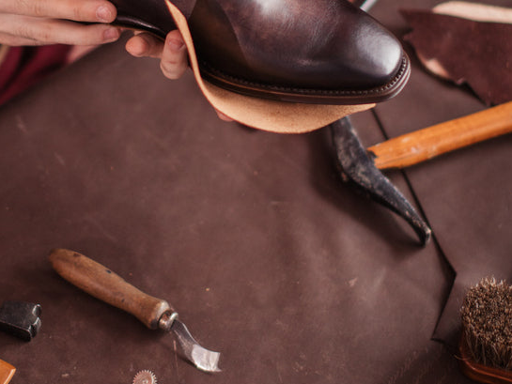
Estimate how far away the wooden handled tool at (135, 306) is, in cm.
86.2
